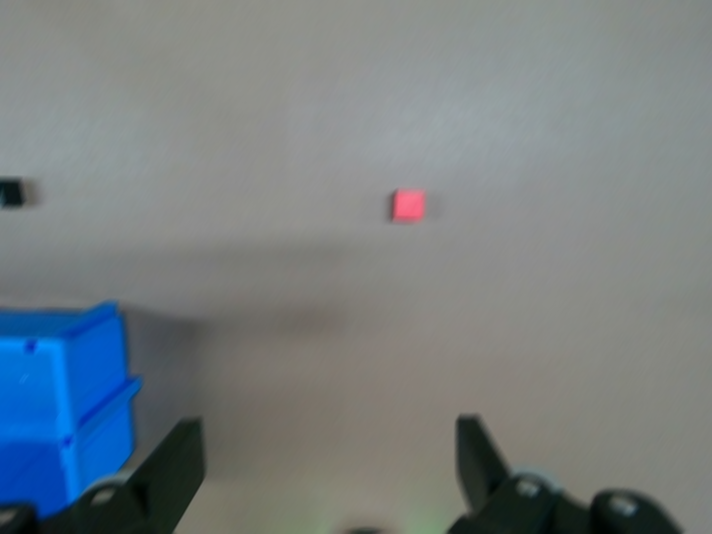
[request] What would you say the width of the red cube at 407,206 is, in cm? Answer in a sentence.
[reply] It's about 4.0 cm across.
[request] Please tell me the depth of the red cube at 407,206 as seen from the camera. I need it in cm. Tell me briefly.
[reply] 55.1 cm.
